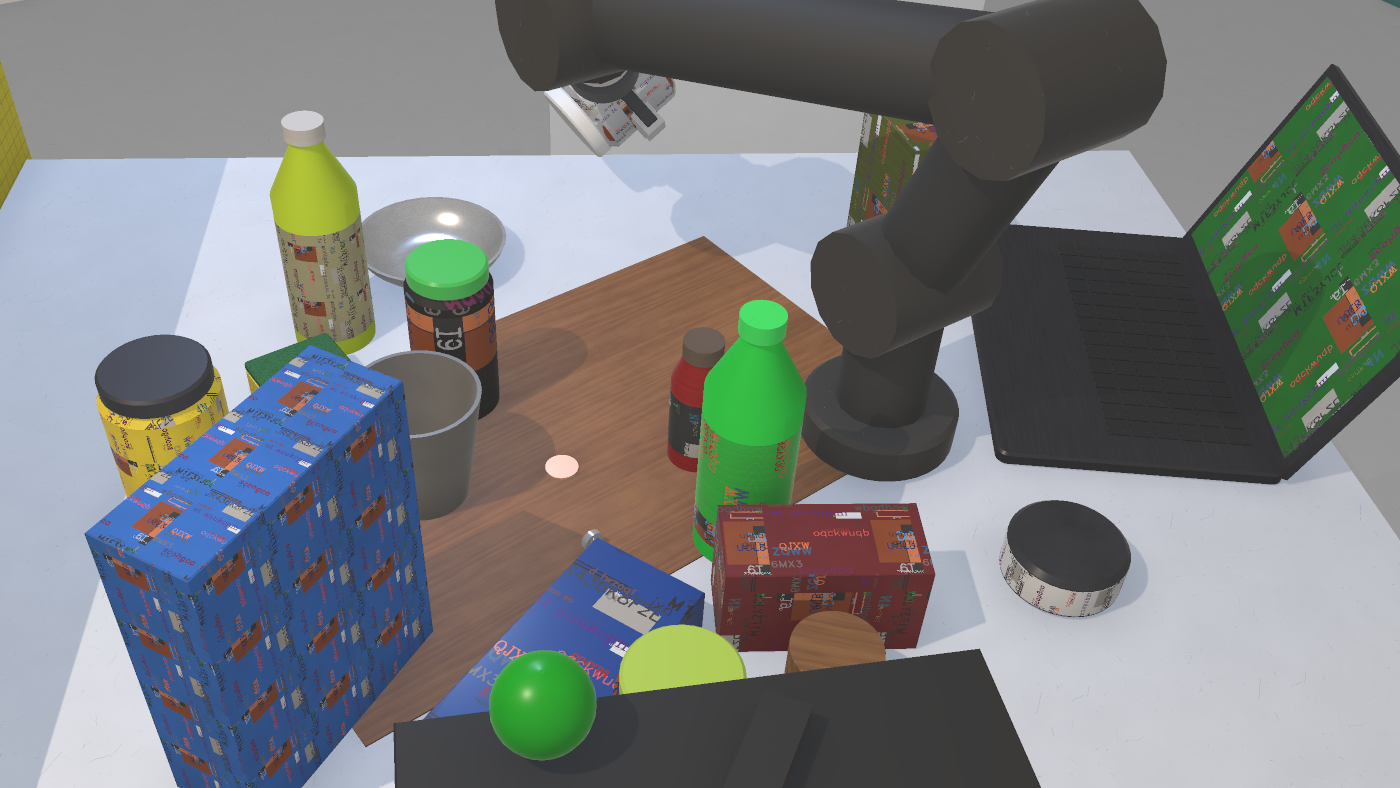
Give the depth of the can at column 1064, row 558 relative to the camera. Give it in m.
0.886 m
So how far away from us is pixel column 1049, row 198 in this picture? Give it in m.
1.304 m
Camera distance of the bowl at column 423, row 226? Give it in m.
1.185 m
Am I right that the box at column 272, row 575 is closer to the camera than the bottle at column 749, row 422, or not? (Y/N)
Y
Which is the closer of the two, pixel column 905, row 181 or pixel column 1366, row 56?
Pixel column 905, row 181
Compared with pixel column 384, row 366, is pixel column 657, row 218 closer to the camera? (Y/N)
N
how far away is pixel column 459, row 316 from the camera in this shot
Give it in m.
0.928 m
